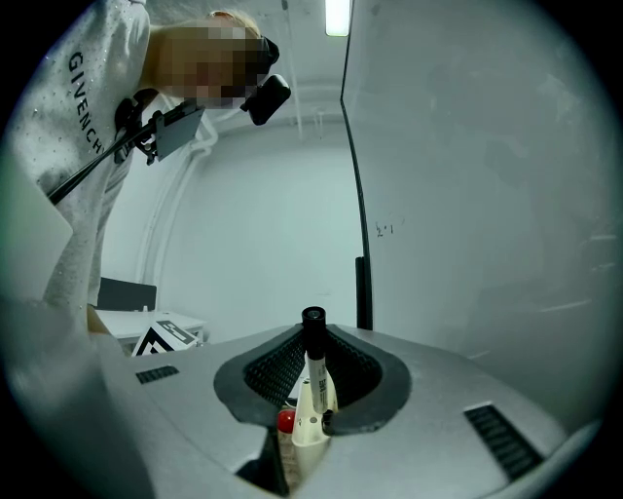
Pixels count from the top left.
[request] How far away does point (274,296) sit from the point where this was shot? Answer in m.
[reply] 1.36
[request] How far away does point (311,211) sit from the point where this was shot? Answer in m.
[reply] 1.56
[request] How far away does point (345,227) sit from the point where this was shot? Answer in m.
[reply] 1.49
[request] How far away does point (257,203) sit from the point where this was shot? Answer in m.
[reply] 1.63
